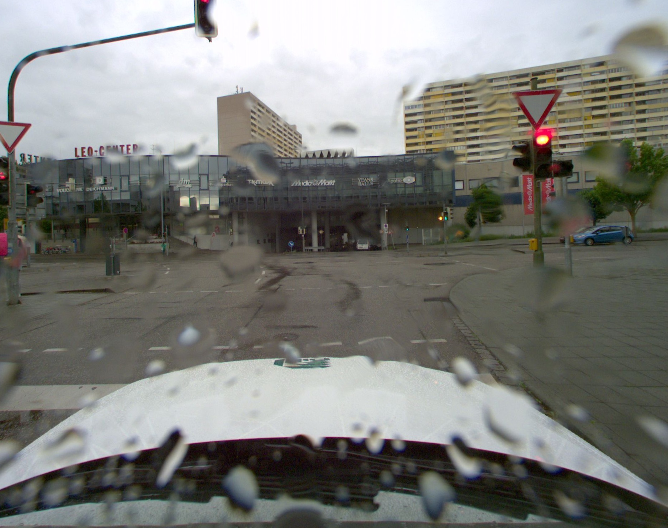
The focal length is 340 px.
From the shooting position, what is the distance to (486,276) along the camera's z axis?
11.2 meters

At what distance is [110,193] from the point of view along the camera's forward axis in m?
39.1

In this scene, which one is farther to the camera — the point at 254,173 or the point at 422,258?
the point at 254,173

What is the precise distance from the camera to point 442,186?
154 feet

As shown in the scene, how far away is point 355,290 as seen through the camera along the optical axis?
924 centimetres

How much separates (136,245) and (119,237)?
558 cm

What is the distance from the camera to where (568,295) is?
7760 mm

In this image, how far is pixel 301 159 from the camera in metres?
41.1

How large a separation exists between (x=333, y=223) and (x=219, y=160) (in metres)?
22.7

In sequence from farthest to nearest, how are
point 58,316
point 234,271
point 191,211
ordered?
point 191,211
point 234,271
point 58,316

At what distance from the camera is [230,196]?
42.5 m

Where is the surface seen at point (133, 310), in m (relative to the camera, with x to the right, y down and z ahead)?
(-4.19, 0.96, 6.93)

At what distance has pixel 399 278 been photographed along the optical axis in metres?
11.3

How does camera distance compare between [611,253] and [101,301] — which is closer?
[101,301]

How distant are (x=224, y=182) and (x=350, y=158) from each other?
1740 cm

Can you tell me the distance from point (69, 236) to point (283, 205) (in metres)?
29.7

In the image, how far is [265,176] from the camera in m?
45.0

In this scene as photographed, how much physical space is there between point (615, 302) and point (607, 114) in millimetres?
3298

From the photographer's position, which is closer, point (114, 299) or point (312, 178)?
point (114, 299)

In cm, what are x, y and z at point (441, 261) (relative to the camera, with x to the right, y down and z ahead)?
(510, -18, 1746)

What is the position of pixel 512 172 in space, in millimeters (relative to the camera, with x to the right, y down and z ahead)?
(25335, -13138, 51560)

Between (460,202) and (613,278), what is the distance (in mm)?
45856

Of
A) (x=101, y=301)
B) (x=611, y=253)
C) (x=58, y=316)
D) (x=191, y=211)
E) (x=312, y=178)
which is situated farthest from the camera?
(x=312, y=178)
